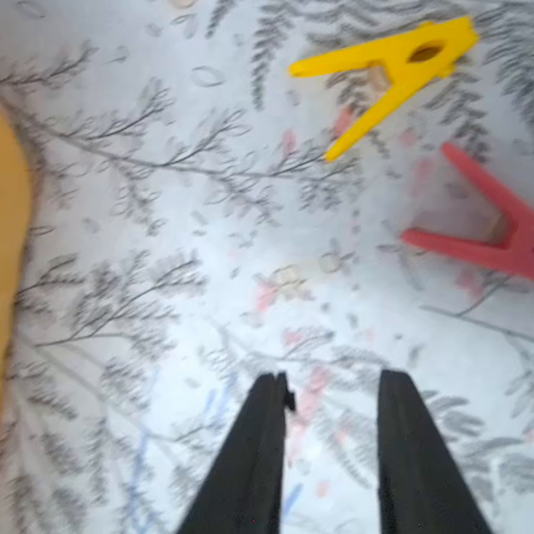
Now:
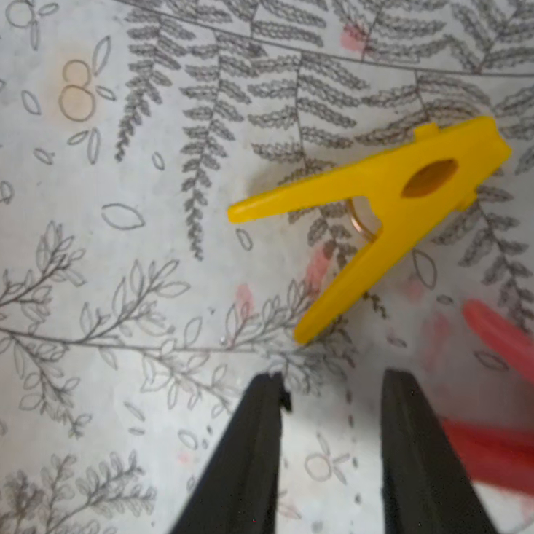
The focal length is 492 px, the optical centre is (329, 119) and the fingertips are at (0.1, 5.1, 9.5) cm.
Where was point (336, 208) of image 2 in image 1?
[360, 79]
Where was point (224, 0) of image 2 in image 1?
out of view
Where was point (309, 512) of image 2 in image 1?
[320, 295]
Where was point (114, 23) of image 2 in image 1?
out of view
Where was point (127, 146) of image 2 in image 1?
[215, 28]
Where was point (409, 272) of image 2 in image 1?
[405, 127]
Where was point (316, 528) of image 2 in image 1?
[324, 308]
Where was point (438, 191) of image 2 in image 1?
[431, 60]
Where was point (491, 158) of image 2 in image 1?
[467, 42]
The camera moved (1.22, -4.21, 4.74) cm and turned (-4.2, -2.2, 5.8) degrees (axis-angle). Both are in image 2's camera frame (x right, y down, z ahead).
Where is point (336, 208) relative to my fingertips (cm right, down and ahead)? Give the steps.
In image 1: (360, 79)
Lens distortion: small
With the camera's turn undone = (360, 79) rotated by (4.2, 2.2, -5.8) degrees = (373, 38)
Disparity in y = 38 - 208 = -170 px
Pixels from centre = 38 - 119 = -81 px
Depth = (focal length * move down - pixels from centre * move ahead) / disparity = (492 * (-4.21) - (-81) * 4.74) / (-170) = (-2071.32 - (-383.94)) / (-170) = -1687.38 / (-170) = 9.9 cm
Right of the camera = (x - centre x) * depth / focal length = (336 - 329) * 9.9 / 492 = 0.1 cm
Down from the camera = (y - centre y) * depth / focal length = (208 - 119) * 9.9 / 492 = 1.8 cm
Offset = (right, down, depth) - fingertips = (0.1, 1.8, 9.9) - (0.1, 5.1, 9.5) = (0.0, -3.3, 0.4) cm
Between the fingers? no
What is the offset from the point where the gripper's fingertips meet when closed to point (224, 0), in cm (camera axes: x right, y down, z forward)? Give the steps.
In image 1: out of view, so can't triangulate
Depth by eye ~ 10.9 cm
Right of the camera = (x - centre x) * depth / focal length = (224 - 329) * 10.9 / 492 = -2.3 cm
Down from the camera = (y - centre y) * depth / focal length = (0 - 119) * 10.9 / 492 = -2.6 cm
Offset = (right, down, depth) - fingertips = (-2.3, -2.6, 10.9) - (0.1, 5.1, 9.5) = (-2.4, -7.7, 1.4) cm
Between the fingers? no
